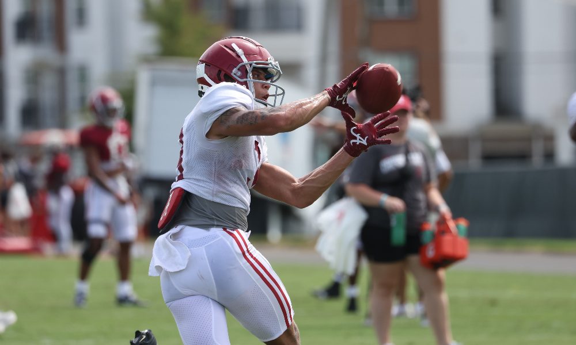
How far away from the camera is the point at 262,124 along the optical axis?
846cm

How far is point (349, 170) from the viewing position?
53.3 ft

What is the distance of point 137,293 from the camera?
25141mm

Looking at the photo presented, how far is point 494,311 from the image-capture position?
20594 mm

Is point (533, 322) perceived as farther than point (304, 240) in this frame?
No

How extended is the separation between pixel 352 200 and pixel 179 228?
7629 mm

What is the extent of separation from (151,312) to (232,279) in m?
12.0

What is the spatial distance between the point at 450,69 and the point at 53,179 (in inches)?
1144

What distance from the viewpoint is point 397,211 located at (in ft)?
47.9

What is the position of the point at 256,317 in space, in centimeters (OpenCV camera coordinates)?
(-15, 67, 900)

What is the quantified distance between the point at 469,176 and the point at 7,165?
10194mm

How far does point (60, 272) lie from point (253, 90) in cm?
2270

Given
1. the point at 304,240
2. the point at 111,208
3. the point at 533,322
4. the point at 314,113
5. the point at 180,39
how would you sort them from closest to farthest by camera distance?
the point at 314,113 < the point at 533,322 < the point at 111,208 < the point at 304,240 < the point at 180,39

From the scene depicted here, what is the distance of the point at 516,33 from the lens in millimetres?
71187

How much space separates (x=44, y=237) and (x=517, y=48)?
29820mm

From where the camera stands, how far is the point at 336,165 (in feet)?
31.2

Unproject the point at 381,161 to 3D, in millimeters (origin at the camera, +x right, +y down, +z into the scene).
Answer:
(727, -83, 15117)

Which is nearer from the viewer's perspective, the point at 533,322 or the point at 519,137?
the point at 533,322

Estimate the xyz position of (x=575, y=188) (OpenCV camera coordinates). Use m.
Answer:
(5.86, 0.33, 39.47)

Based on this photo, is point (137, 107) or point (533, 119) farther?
point (533, 119)

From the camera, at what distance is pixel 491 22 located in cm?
7112

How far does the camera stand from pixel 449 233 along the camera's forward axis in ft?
47.5

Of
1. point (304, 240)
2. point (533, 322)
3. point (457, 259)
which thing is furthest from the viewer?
point (304, 240)
